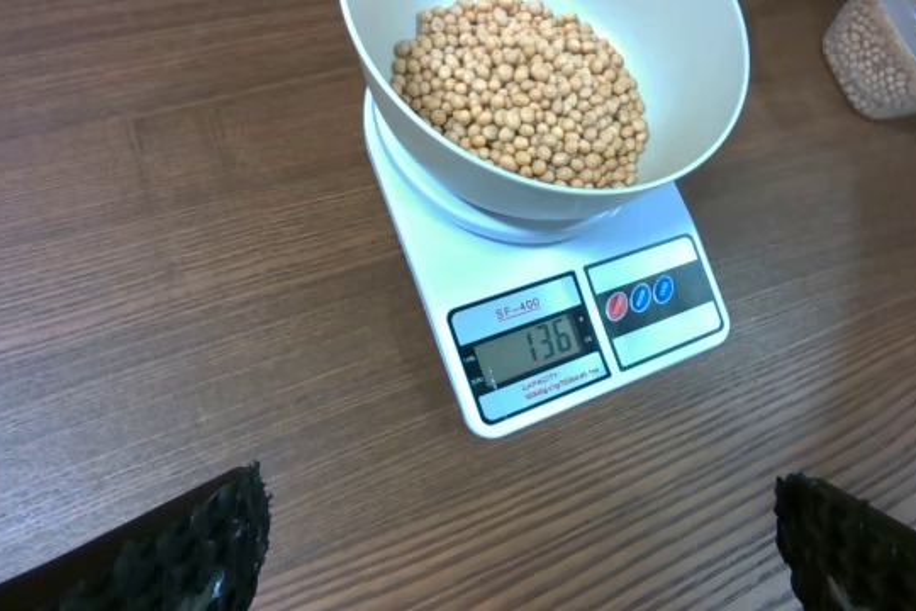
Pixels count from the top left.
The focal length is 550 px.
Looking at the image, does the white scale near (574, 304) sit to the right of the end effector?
Yes
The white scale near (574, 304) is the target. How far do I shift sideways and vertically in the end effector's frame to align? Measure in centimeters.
Right 1.9 cm, then down 4.6 cm
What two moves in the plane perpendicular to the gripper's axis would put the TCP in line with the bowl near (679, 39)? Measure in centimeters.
Right 6.9 cm, then up 7.2 cm
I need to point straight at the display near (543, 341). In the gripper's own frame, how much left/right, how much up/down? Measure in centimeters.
Right 0.4 cm, then down 5.9 cm
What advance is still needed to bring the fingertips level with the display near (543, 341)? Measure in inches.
6.2 in
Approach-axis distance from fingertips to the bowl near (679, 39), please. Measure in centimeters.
22.2 cm
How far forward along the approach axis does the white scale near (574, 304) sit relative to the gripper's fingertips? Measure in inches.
6.8 in
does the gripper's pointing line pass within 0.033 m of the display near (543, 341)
No
